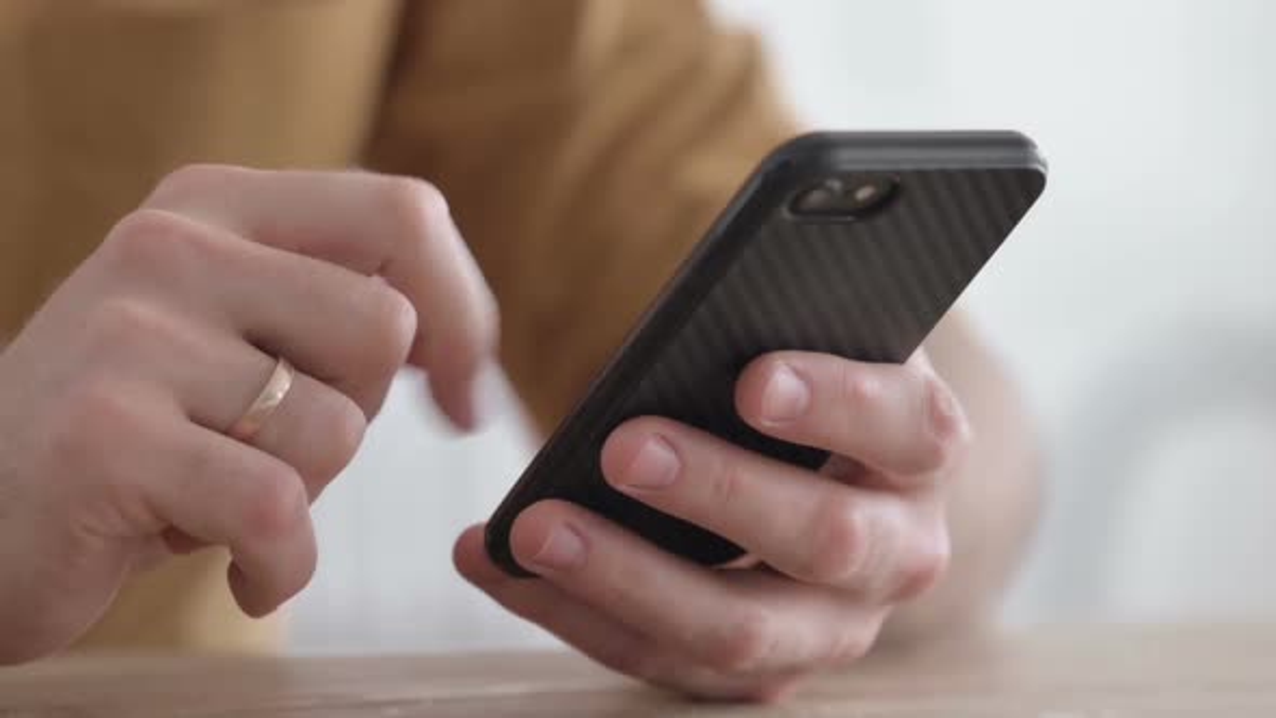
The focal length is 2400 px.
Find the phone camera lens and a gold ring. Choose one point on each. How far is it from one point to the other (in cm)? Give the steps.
Phone camera lens: at (844, 197), depth ≈ 46.5 cm
Gold ring: at (264, 403), depth ≈ 48.4 cm
Gap in the image plane ≈ 12.2 cm
Depth gap = 48.4 − 46.5 = 1.9 cm
Straight-line distance = √(gap in the image plane² + depth gap²) = √(12.2² + 1.9²) = 12.3 cm
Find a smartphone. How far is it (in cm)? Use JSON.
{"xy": [790, 293], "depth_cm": 48.5}
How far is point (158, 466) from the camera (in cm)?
46.9
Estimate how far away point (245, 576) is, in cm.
49.0
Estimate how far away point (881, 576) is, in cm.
54.8
